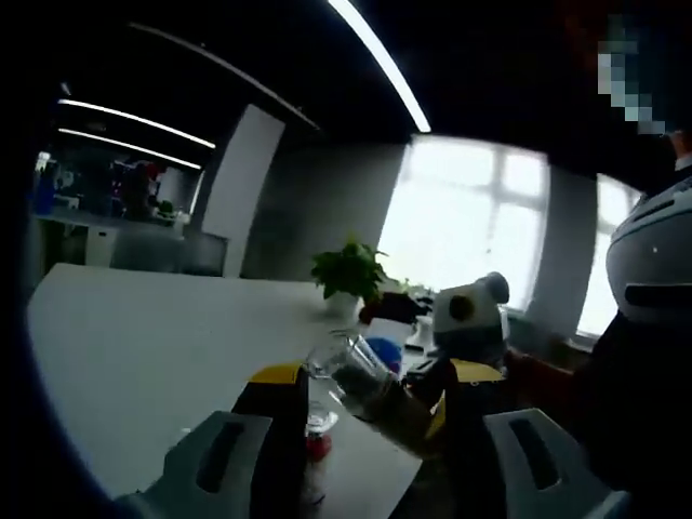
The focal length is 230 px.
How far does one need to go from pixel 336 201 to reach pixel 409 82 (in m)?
1.646

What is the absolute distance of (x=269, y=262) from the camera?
3.028 meters

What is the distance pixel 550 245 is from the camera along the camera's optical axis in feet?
5.596

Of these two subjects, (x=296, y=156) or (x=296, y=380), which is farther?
(x=296, y=156)

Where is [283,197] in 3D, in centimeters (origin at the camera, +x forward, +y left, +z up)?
(302.4, 122.7, 98.9)

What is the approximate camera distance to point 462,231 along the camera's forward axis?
7.047 feet

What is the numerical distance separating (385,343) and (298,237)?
8.169ft

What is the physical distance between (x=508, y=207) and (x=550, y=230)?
1.671 ft

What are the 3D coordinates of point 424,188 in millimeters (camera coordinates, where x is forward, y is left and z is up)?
(2340, -594, 841)

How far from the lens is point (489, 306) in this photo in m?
0.195

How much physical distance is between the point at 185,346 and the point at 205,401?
195mm

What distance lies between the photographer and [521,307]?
72.20 inches

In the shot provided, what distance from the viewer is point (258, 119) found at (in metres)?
2.122

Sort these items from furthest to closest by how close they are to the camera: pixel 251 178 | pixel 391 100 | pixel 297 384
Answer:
pixel 251 178
pixel 391 100
pixel 297 384

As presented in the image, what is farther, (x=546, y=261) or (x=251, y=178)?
(x=251, y=178)

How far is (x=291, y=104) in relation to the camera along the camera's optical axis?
2.132 metres

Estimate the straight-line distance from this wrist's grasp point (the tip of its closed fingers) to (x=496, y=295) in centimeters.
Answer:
15.7

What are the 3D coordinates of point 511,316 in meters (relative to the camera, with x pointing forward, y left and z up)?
(1.821, -1.335, -0.467)

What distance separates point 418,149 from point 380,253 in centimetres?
186.0

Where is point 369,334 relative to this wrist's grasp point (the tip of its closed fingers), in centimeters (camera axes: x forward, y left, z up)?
(56.3, -0.2, -16.0)

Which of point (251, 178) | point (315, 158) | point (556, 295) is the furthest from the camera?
point (315, 158)

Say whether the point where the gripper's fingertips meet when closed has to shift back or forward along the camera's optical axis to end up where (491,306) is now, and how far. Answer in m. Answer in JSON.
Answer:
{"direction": "forward", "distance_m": 0.069}

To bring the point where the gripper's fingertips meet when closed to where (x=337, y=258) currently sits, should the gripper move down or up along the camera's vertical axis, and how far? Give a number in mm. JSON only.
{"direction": "up", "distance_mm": 84}

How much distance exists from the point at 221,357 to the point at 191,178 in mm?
5234

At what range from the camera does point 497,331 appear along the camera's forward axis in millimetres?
185

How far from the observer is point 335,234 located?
8.810ft

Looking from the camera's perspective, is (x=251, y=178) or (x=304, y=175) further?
(x=304, y=175)
